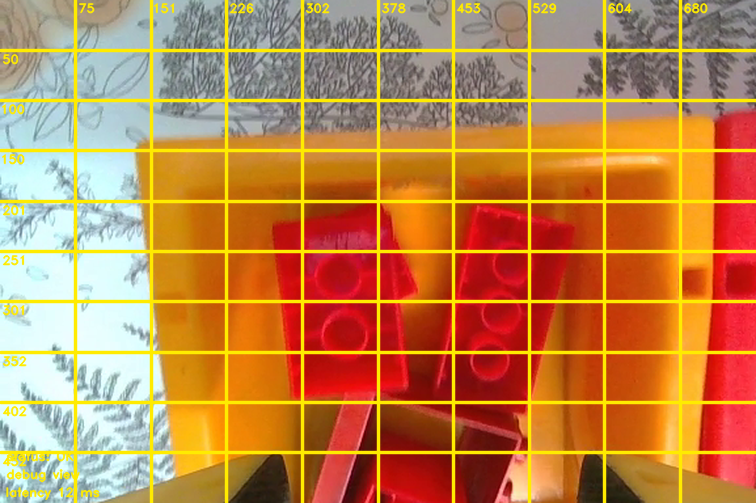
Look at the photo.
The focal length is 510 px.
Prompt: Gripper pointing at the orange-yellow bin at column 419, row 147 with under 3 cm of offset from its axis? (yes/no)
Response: No

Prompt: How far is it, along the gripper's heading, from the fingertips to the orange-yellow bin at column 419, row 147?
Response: About 3.6 cm, forward only.

